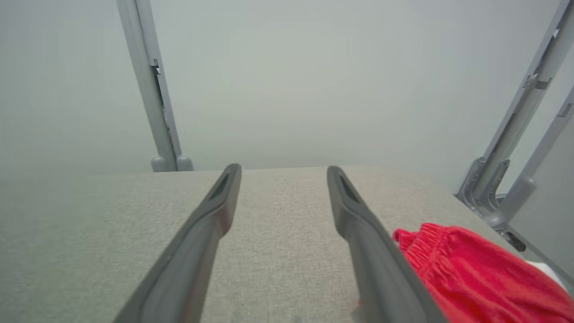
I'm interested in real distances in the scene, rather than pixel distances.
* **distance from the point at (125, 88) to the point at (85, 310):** 50.6 centimeters
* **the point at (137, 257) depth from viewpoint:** 21.2 centimeters
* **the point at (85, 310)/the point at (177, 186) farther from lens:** the point at (177, 186)
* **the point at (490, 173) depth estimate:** 68.8 centimeters
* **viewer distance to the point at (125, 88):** 51.5 centimeters
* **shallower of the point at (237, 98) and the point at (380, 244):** the point at (380, 244)
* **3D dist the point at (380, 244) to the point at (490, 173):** 88.8 centimeters
